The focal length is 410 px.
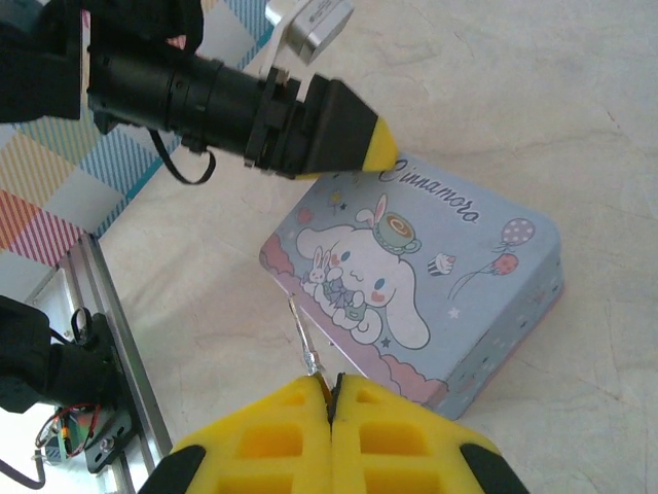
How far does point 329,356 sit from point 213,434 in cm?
27.1

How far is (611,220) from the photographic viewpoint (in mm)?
264

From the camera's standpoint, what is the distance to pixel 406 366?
21.3 cm

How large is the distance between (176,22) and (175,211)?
35.8 cm

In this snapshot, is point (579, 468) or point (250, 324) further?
point (250, 324)

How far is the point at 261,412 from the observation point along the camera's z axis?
0.245 feet

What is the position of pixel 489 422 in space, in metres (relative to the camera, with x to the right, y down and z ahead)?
(0.104, 0.109, 0.251)

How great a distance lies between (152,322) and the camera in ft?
1.561

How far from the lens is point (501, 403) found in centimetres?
25.1

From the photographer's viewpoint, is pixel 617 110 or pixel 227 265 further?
pixel 227 265

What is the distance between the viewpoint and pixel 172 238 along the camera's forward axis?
1.748ft

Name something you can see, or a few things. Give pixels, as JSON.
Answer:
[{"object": "key", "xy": [305, 341]}]

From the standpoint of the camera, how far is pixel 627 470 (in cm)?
20.8

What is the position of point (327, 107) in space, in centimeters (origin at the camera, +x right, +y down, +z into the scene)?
(0.2, -8.3, 23.9)

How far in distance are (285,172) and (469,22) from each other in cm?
30.7

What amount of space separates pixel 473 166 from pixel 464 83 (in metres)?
0.099

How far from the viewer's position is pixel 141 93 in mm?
247

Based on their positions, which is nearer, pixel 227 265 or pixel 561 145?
pixel 561 145
